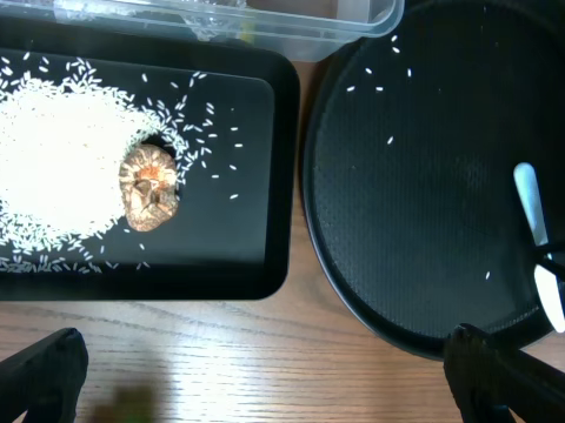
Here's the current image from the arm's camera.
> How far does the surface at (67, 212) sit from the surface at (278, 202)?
17 centimeters.
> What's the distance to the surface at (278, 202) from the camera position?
32 centimeters.
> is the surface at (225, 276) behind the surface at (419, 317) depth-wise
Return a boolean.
False
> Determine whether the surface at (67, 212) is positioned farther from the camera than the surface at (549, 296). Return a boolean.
False
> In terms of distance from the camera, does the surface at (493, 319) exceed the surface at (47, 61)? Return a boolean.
True
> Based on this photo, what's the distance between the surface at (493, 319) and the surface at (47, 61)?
47 centimeters.
